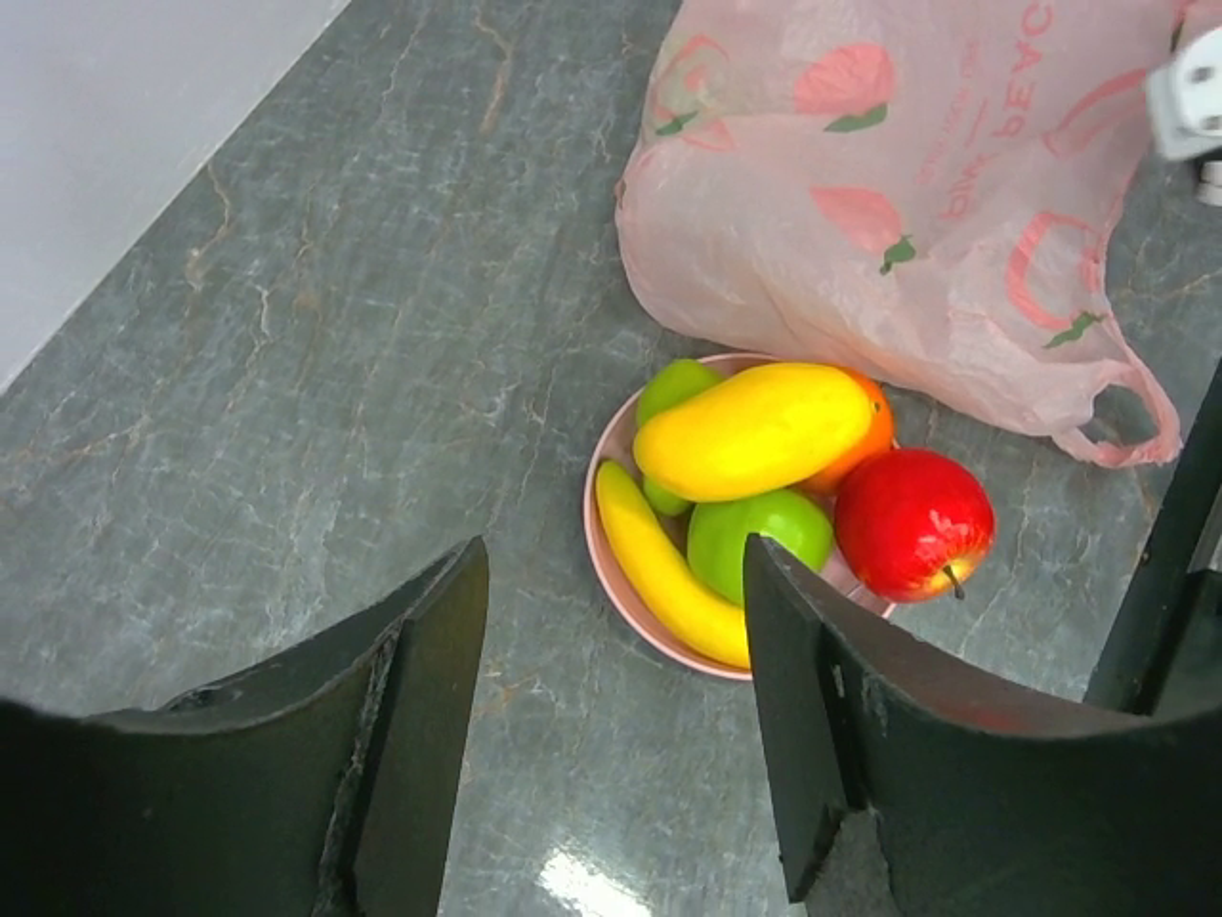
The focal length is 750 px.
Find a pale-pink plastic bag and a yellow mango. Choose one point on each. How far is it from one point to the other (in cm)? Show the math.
Pale-pink plastic bag: at (875, 186), depth ≈ 40.3 cm
Yellow mango: at (778, 421), depth ≈ 36.2 cm
Difference across the image ≈ 14.3 cm
Depth difference = 40.3 - 36.2 = 4.1 cm
Distance = √(difference across the image² + depth difference²) = √(14.3² + 4.1²) = 14.9 cm
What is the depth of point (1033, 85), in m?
0.366
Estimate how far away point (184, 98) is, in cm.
52.2
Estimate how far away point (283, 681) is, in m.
0.079
